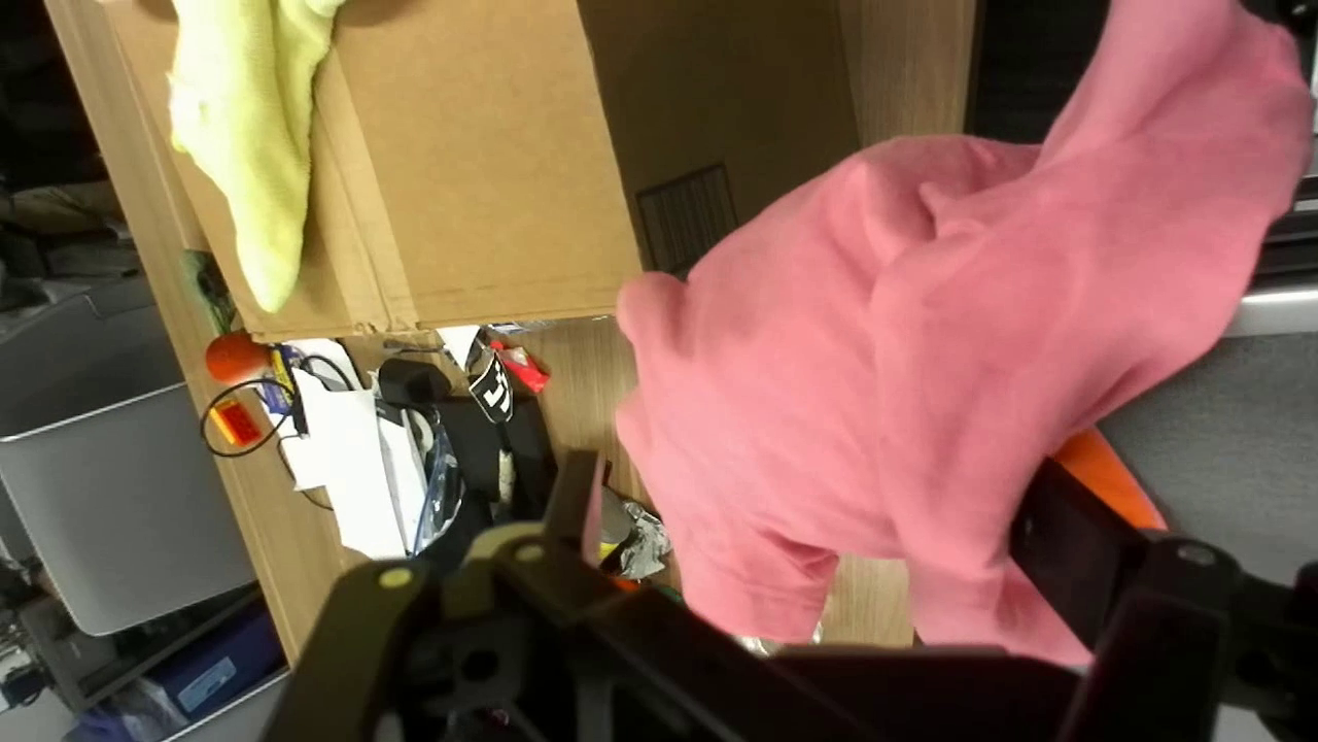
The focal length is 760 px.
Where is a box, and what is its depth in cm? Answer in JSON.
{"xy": [556, 137], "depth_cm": 30.7}
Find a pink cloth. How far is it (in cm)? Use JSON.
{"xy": [976, 284], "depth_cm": 14.8}
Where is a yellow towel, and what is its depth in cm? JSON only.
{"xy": [253, 42], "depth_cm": 34.7}
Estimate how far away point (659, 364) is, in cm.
22.6
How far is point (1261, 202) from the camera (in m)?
0.139
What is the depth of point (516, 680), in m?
0.114
